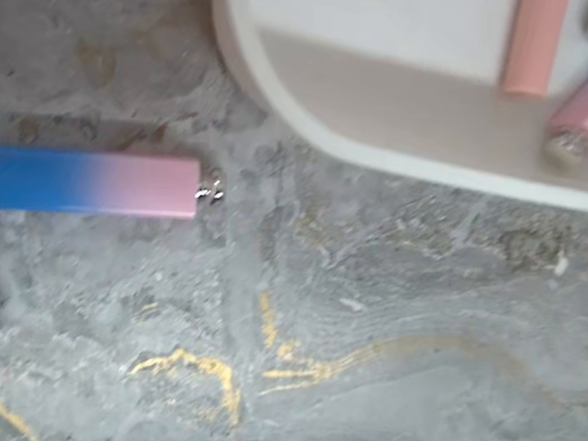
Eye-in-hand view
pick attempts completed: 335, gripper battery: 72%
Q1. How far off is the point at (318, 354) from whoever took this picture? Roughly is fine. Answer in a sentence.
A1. That's 238mm.

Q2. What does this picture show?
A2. A blurry view of a grey marbled surface with gold veins, with a blue-and-pink tube-like object lying on it and a white tray holding pink objects nearby.

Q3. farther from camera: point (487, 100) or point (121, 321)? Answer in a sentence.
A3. The farther one is point (487, 100).

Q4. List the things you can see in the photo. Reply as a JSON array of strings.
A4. ["blue-and-pink tube-like object with a shiny silver end", "white tray with a rounded corner", "salmon-pink stick-like object", "pink object with a shiny end", "grey marbled surface with gold veins"]

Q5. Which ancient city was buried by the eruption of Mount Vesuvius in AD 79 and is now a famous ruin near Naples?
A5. Pompeii was buried by the eruption of Mount Vesuvius in AD 79.

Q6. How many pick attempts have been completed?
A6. 335 pick attempts have been completed.

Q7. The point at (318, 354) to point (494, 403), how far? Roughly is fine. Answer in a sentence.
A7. It's about 99mm.

